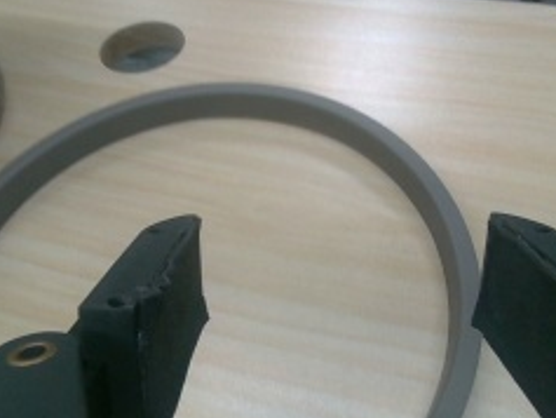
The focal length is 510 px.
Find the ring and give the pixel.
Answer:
(268,99)

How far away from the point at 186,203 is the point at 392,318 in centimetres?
10.1

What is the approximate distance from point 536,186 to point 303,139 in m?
0.106

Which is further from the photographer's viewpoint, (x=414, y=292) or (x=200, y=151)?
(x=200, y=151)

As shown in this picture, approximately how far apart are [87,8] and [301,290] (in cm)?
24.5

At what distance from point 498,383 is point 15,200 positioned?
0.690 ft

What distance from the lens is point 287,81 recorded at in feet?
0.892

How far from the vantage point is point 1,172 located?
22.7 cm

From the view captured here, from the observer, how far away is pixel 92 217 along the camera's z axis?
22.7 centimetres

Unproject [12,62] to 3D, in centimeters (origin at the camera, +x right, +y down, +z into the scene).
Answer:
(-15.4, -8.6, 30.2)

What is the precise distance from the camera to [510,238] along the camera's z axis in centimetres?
8.7

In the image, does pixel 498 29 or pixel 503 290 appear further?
pixel 498 29

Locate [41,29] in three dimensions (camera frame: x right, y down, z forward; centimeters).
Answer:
(-14.6, -11.1, 31.9)

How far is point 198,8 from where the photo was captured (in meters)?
0.321

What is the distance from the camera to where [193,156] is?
24.4 cm

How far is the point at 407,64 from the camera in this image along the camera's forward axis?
0.272m

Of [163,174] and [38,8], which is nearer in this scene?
[163,174]

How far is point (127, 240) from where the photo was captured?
0.218 metres
